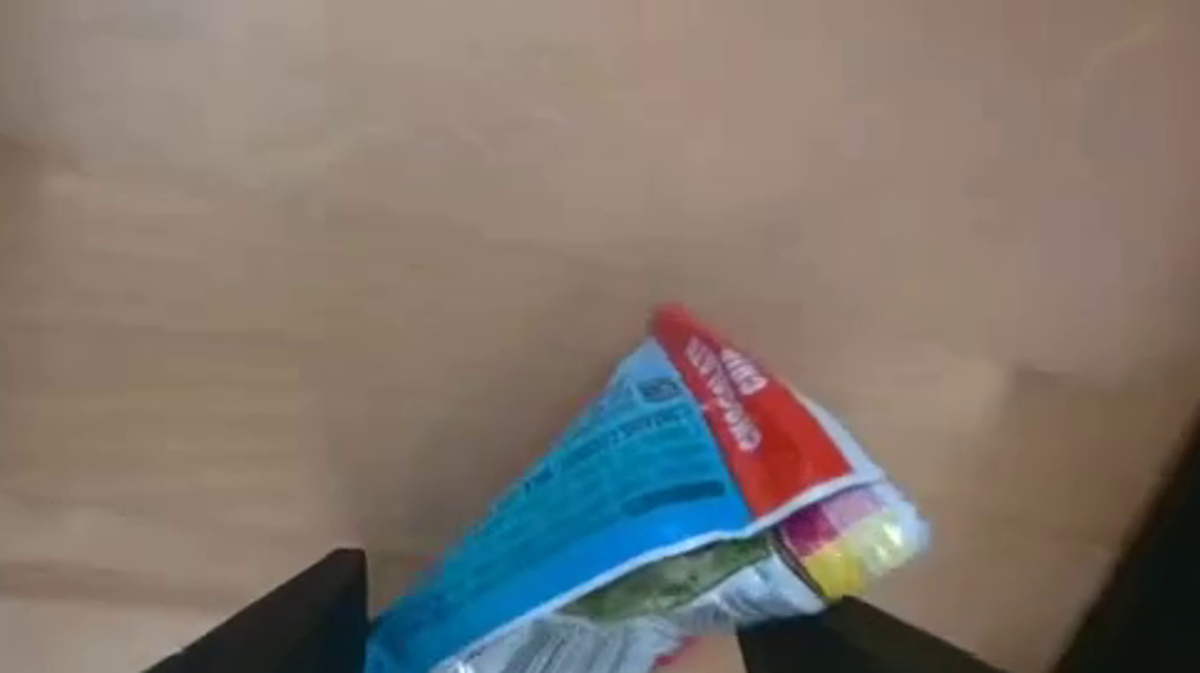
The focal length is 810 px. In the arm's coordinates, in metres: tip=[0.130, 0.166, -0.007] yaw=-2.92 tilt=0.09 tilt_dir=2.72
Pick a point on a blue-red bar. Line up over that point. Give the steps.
Blue-red bar: at (622, 584)
Going straight down, the gripper lands at: (561, 584)
Offset right in the image ≈ 0.003 m
Offset up in the image ≈ 0.013 m
Image right, in the arm's axes = (cos(yaw), sin(yaw)) = (cos(-2.92), sin(-2.92)) = (-0.976, -0.220)
Image up, in the arm's axes = (-sin(yaw), cos(yaw)) = (0.220, -0.976)
Move = offset right × image right + offset up × image up = 0.003 × (-0.976, -0.220) + 0.013 × (0.220, -0.976) = (0.000, -0.013) m
Target = tip + move = (0.130, 0.166) + (0.000, -0.013) = (0.130, 0.153) m
Length of the move = √(0.000² + (-0.013)²) = 0.013 m
Lined up already (within 0.02 m)? 0.013 < 0.02, so yes
